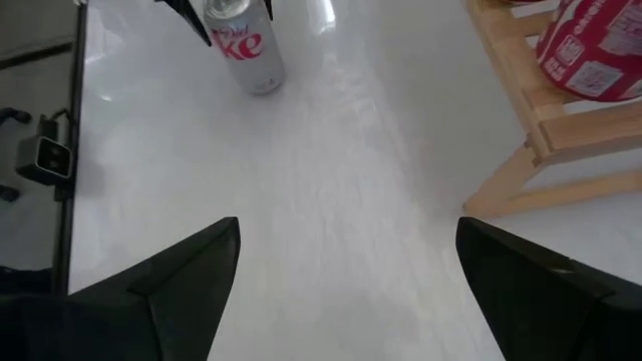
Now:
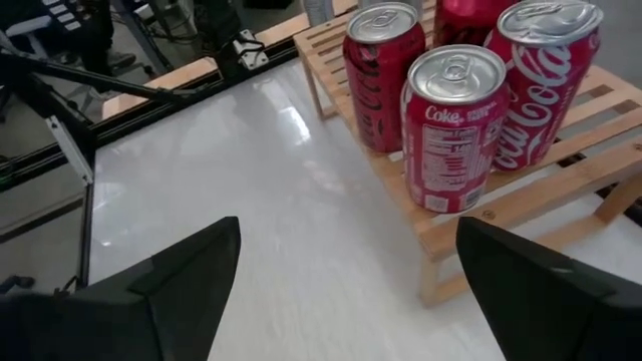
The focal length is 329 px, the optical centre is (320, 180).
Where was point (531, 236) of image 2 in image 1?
[617, 166]
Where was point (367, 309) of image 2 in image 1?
[400, 208]
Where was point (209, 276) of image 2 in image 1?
on the gripper
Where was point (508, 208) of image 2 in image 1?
out of view
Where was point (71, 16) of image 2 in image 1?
out of view
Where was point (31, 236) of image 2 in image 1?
[26, 70]
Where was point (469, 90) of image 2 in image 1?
out of view
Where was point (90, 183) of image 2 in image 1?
[84, 2]
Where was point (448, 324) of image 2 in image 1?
hidden
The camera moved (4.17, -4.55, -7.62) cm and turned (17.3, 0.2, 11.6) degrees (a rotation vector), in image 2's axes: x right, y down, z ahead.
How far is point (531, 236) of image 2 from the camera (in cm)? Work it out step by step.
Match in image 1: (617, 166)
Lens distortion: small
Corrected for the turn = (617, 166) rotated by (-17.3, -0.2, -11.6) degrees = (618, 206)
Disparity in x = 618 - 531 = 87 px
Pixels from centre = 618 - 320 = 298 px
Depth = (focal length * move right - pixels from centre * move ahead) / disparity = (329 * 4.17 - 298 * (-7.62)) / 87 = (1371.93 - (-2270.76)) / 87 = 3642.69 / 87 = 41.9 cm
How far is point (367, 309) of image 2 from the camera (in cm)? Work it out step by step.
Match in image 1: (400, 208)
Lens distortion: small
Corrected for the turn = (400, 208) rotated by (-17.3, -0.2, -11.6) degrees = (419, 295)
Disparity in x = 419 - 367 = 52 px
Pixels from centre = 419 - 320 = 99 px
Depth = (focal length * move right - pixels from centre * move ahead) / disparity = (329 * 4.17 - 99 * (-7.62)) / 52 = (1371.93 - (-754.38)) / 52 = 2126.31 / 52 = 40.9 cm
